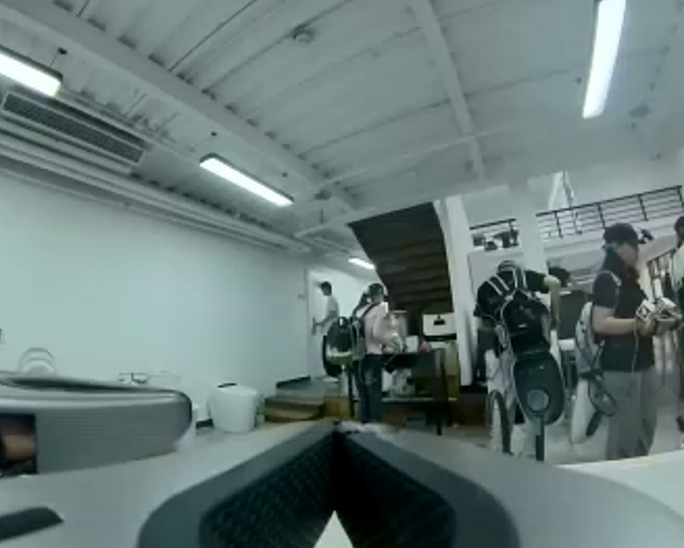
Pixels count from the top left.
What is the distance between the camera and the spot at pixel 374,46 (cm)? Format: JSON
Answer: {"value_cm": 101.4}
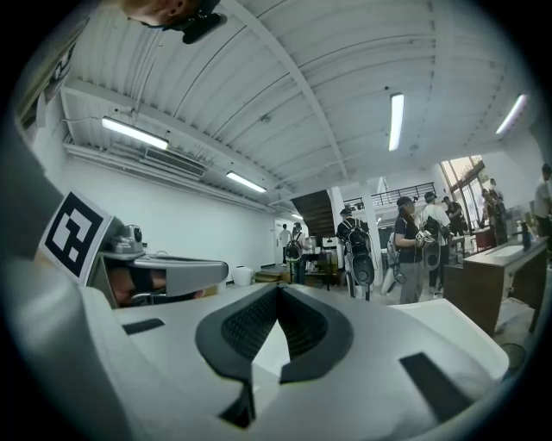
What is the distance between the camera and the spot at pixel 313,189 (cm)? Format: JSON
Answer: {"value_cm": 202.5}
